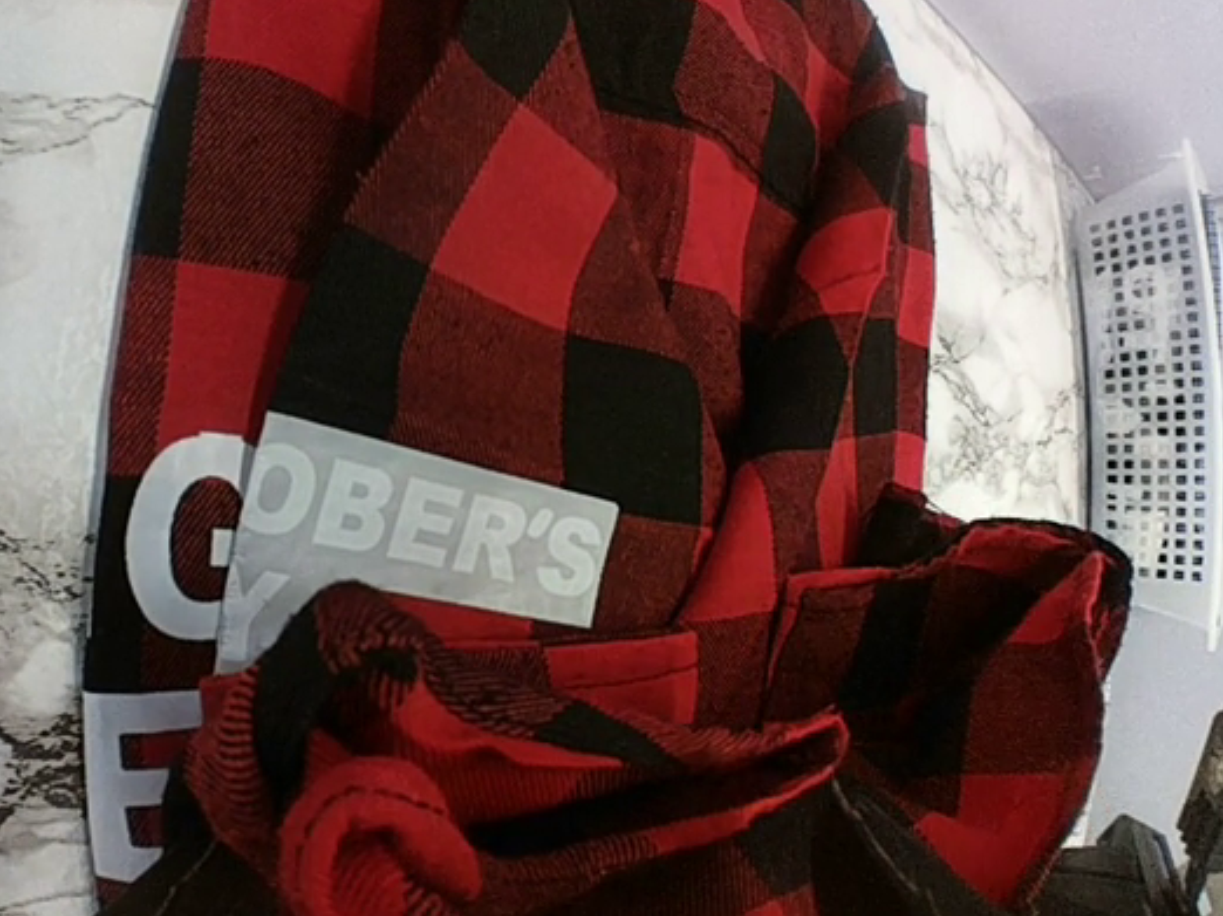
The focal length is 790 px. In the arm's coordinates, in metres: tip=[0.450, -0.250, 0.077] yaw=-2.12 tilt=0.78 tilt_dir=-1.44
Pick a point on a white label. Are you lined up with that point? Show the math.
White label: pixel (340, 504)
Going straight down, the gripper lands at: (333, 718)
Error right in the picture ≈ -0.001 m
Error up in the picture ≈ 0.044 m
Picture right, in the arm's axes = (cos(yaw), sin(yaw)) = (cos(-2.12), sin(-2.12)) = (-0.522, -0.853)
Picture up, in the arm's axes = (-sin(yaw), cos(yaw)) = (0.853, -0.522)
Move = error right * picture right + error up * picture up = -0.001 * (-0.522, -0.853) + 0.044 * (0.853, -0.522) = (0.038, -0.022) m
Goal = tip + move = (0.450, -0.250) + (0.038, -0.022) = (0.488, -0.272) m
Length of the move = sqrt(0.038^2 + (-0.022)^2) = 0.044 m
Lined up (within 0.02 m)? 0.044 >= 0.02, so no
